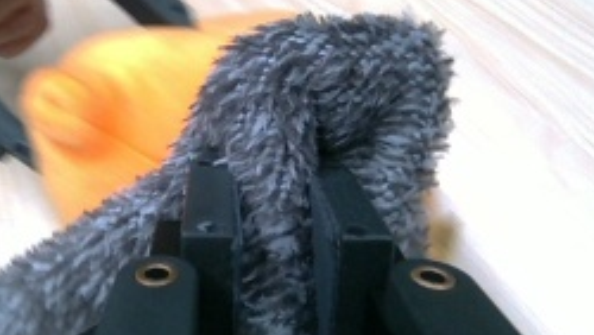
Prompt: Let me know how far beyond the spot at pixel column 198, row 274 the spot at pixel column 507, row 112 sits along the viewing direction.
(1) 8.3 centimeters
(2) 18.2 centimeters
Response: 2

Prompt: The spot at pixel column 212, row 184 closer than 4 centimeters to the lens?
(1) Yes
(2) No
Response: 2

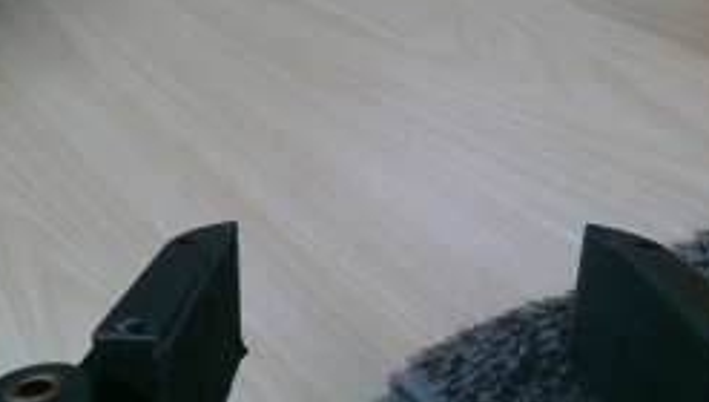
Prompt: Let me know how far beyond the spot at pixel column 414, row 360 the spot at pixel column 664, row 90 sits along the viewing direction.
(1) 4.4 centimeters
(2) 2.0 centimeters
Response: 1

Prompt: The spot at pixel column 432, row 41 closer than 50 centimeters to the lens?
(1) Yes
(2) No
Response: 1

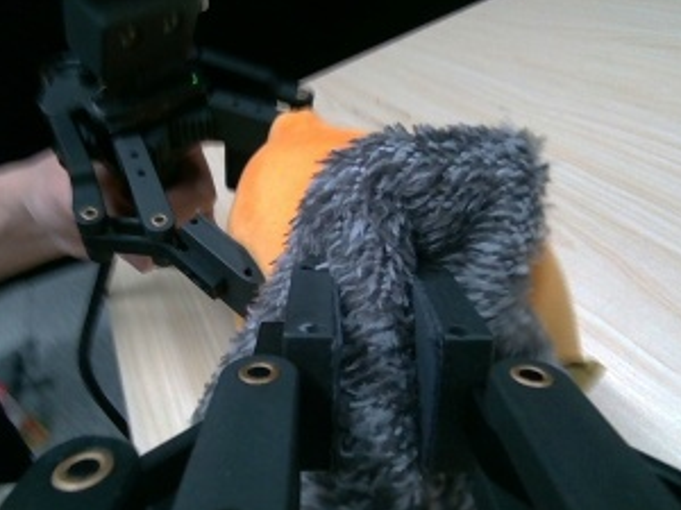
Prompt: Let me know how far beyond the spot at pixel column 427, row 150 the spot at pixel column 582, row 282 sits along the viewing direction.
(1) 9.5 centimeters
(2) 17.4 centimeters
(3) 31.7 centimeters
Response: 2

Prompt: The spot at pixel column 498, row 221 closer than 3.9 centimeters to the lens?
(1) No
(2) Yes
Response: 1

